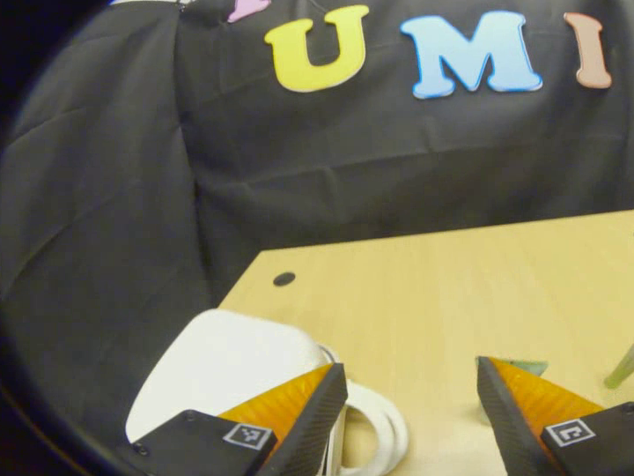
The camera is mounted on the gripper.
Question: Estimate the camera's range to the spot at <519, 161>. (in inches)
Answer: roughly 26.5 in

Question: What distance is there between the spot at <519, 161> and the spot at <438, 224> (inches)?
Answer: roughly 14.2 in

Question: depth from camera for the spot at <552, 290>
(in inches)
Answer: roughly 14.8 in

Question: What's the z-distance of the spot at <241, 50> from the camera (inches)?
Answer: roughly 34.8 in

